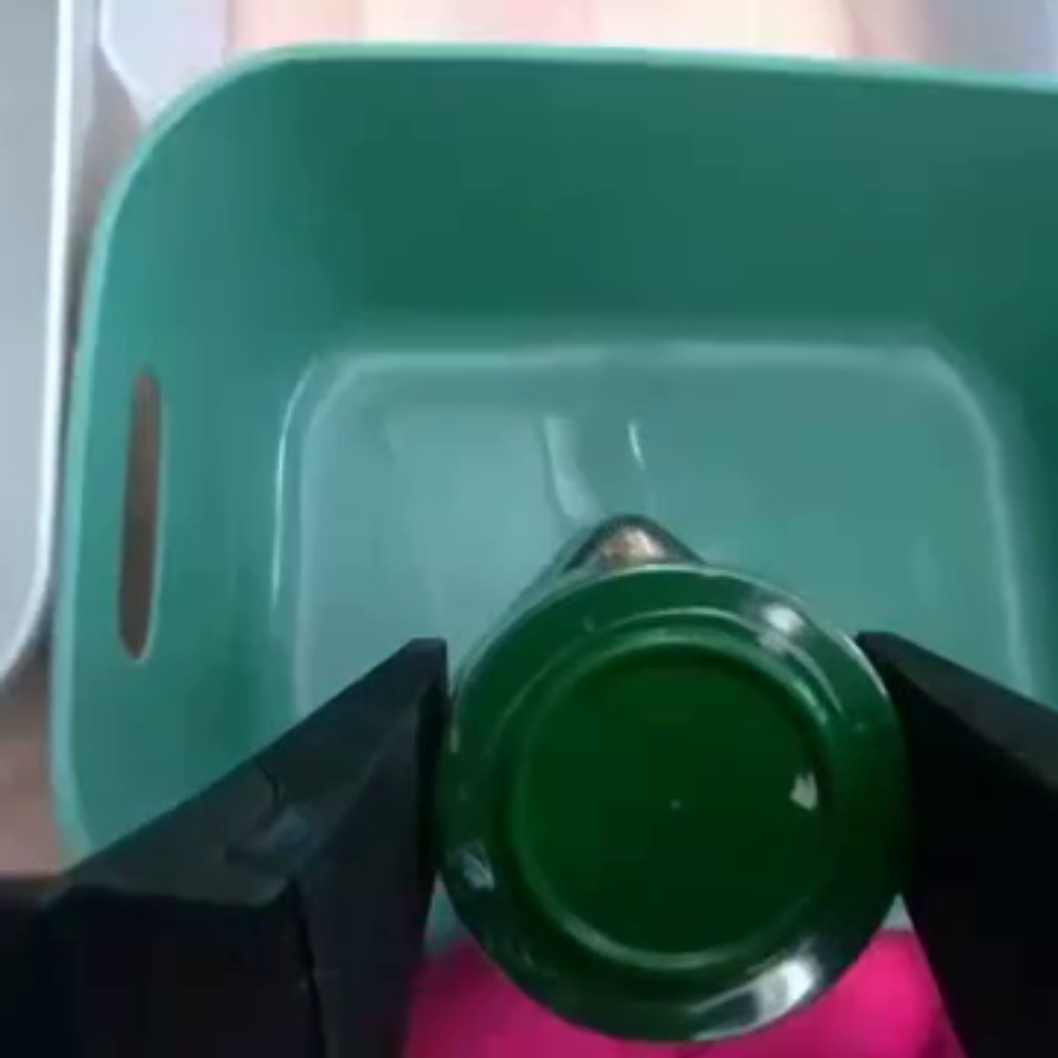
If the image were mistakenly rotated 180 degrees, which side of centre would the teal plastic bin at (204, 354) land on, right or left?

Right

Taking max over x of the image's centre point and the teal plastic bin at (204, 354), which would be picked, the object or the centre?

The centre

